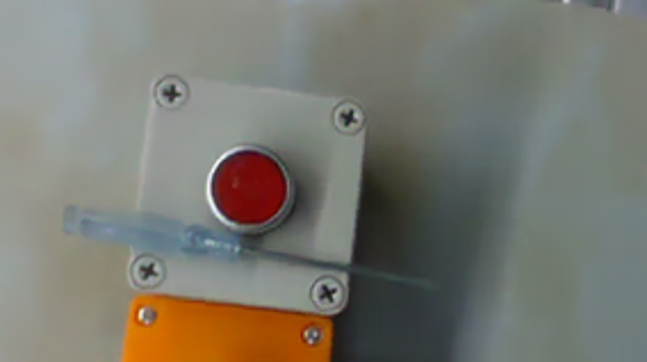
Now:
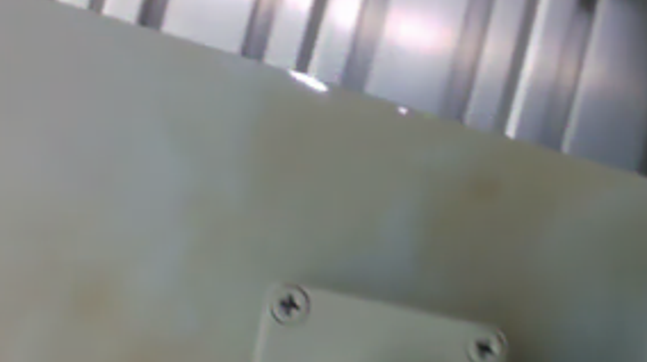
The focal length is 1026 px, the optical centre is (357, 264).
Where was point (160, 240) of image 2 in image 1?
[73, 78]
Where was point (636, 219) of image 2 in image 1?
[505, 28]
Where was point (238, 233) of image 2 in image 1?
[143, 67]
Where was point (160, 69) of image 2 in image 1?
out of view
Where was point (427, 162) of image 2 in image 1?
out of view
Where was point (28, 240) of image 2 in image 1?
out of view
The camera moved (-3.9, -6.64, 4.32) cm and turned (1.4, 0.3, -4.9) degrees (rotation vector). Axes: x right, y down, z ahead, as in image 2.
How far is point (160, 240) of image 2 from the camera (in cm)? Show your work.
Match in image 1: (73, 78)
Lens distortion: small
With the camera's turn undone = (73, 78) rotated by (-1.4, -0.3, 4.9) degrees = (84, 80)
Parallax in y = 80 - 240 = -160 px
Pixels from centre = 80 - 264 = -184 px
Depth = (focal length * move down - pixels from centre * move ahead) / parallax = (1026 * (-6.64) - (-184) * 4.32) / (-160) = (-6812.64 - (-794.88)) / (-160) = -6017.76 / (-160) = 37.6 cm
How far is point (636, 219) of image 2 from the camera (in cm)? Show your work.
Match in image 1: (505, 28)
Lens distortion: small
With the camera's turn undone = (505, 28) rotated by (-1.4, -0.3, 4.9) degrees = (517, 68)
Parallax in y = 68 - 219 = -151 px
Pixels from centre = 68 - 264 = -196 px
Depth = (focal length * move down - pixels from centre * move ahead) / parallax = (1026 * (-6.64) - (-196) * 4.32) / (-151) = (-6812.64 - (-846.72)) / (-151) = -5965.92 / (-151) = 39.5 cm
